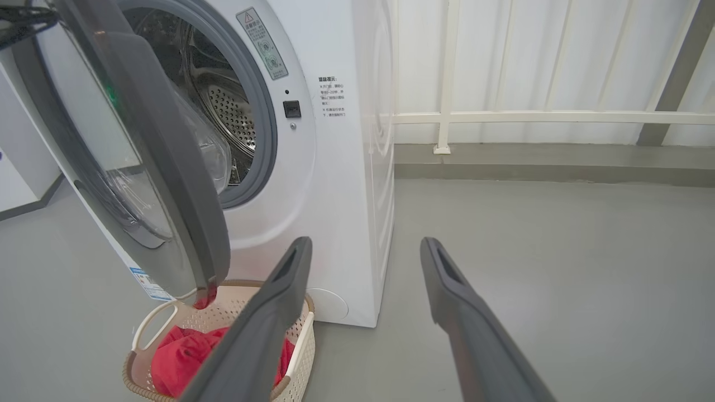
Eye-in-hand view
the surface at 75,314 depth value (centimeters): 68.8
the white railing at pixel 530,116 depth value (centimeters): 103.0
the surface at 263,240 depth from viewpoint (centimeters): 48.0
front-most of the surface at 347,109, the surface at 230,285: surface at 347,109
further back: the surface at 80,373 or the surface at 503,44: surface at 503,44
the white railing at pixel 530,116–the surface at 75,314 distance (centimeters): 159.1
